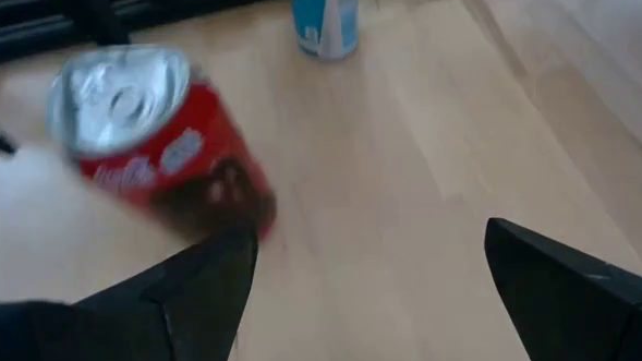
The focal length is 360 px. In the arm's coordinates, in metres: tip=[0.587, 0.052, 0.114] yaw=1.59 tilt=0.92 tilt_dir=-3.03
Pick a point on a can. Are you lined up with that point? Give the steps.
Can: pixel (146, 131)
Where the gripper would land if lowered vertically: (380, 312)
Error right in the image ≈ -0.079 m
Error up in the image ≈ 0.040 m
Image right, in the arm's axes = (cos(yaw), sin(yaw)) = (cos(1.59), sin(1.59)) = (-0.019, 1.000)
Image up, in the arm's axes = (-sin(yaw), cos(yaw)) = (-1.000, -0.019)
Move = error right × image right + error up × image up = -0.079 × (-0.019, 1.000) + 0.040 × (-1.000, -0.019) = (-0.038, -0.080) m
Target = tip + move = (0.587, 0.052) + (-0.038, -0.080) = (0.549, -0.028) m
Distance to move = √((-0.038)² + (-0.080)²) = 0.089 m
Lined up (within 0.02 m)? 0.089 ≥ 0.02, so no
